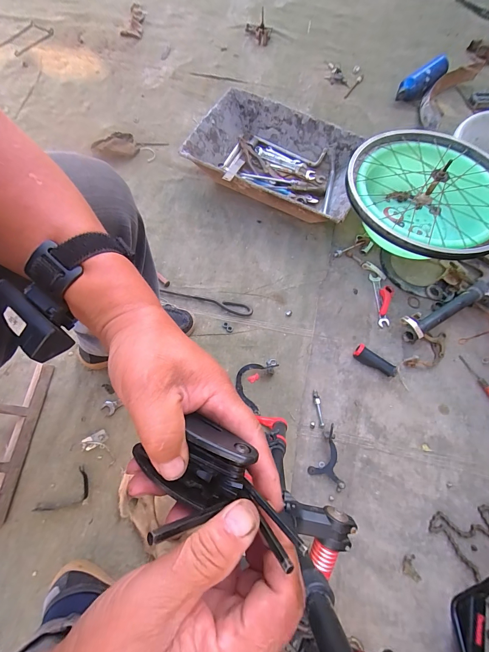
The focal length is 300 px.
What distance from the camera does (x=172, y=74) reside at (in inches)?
43.55

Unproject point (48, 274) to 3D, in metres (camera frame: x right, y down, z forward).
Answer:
(-0.142, -0.037, 0.218)

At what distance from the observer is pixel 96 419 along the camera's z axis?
0.666 meters

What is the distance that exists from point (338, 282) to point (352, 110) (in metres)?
0.624

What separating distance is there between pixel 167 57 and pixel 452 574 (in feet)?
5.792

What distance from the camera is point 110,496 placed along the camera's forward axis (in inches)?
24.13

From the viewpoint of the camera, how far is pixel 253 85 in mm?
1063

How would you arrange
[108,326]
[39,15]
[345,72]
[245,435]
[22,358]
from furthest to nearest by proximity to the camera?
1. [39,15]
2. [345,72]
3. [22,358]
4. [108,326]
5. [245,435]

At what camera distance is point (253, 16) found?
114.8 cm

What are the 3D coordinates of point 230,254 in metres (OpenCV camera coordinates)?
(-0.040, -0.202, 0.843)

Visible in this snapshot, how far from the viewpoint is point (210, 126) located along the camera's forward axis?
0.868m

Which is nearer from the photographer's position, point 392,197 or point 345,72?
point 392,197

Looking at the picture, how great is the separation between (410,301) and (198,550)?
0.796 metres

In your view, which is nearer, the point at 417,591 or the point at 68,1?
the point at 417,591

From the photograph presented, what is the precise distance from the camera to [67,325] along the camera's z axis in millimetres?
262

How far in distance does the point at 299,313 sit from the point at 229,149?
0.559 metres

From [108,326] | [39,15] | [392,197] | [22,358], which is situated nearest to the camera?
[108,326]

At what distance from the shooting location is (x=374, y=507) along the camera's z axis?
623mm

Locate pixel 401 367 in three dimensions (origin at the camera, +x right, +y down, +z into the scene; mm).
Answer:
(377, 100, 720)

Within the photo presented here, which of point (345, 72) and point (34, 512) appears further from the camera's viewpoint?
point (345, 72)

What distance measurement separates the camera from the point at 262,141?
3.097 ft

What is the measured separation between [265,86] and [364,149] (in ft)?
1.685

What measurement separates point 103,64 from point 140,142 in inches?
17.14
